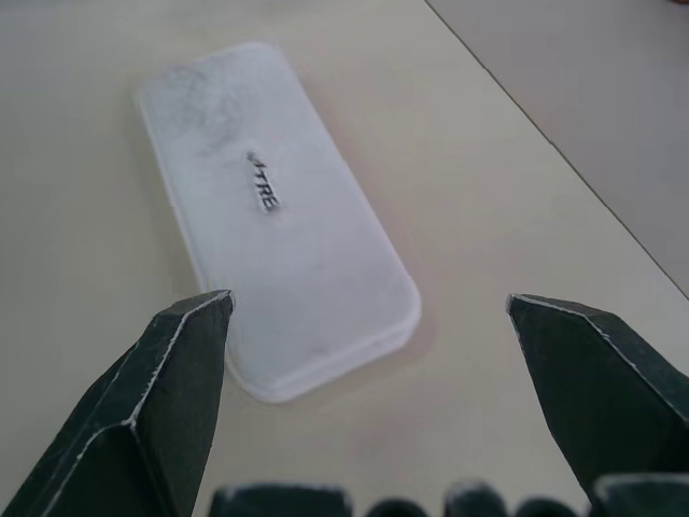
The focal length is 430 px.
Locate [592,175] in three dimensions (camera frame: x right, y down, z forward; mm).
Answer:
(148, -50, 250)

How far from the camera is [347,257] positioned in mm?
212

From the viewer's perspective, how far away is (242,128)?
24.6 cm

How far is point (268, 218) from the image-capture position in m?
0.222

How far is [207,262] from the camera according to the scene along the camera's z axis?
0.690 feet

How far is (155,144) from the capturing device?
0.791 feet

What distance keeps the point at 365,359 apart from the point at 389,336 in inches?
0.59

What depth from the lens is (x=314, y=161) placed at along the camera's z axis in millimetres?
237

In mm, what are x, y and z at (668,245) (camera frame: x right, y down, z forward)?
(175, -8, 228)

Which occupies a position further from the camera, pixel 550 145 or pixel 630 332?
pixel 550 145

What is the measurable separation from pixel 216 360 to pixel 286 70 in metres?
0.228

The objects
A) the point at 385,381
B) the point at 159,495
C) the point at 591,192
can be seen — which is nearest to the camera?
the point at 159,495

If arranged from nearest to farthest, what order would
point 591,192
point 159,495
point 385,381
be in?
point 159,495 < point 385,381 < point 591,192

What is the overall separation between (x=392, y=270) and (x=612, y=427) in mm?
146

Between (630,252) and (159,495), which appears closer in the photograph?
(159,495)

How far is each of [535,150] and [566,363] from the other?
21.1 cm

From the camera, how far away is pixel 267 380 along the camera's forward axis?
0.606 feet

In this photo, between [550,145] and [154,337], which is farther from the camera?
[550,145]

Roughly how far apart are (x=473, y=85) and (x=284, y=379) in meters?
0.221

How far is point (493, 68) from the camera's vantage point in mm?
289

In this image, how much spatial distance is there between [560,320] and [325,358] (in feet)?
0.406

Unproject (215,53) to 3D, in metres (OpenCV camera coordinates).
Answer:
(-0.081, -0.134, 0.275)

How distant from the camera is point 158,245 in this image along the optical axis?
0.215 meters
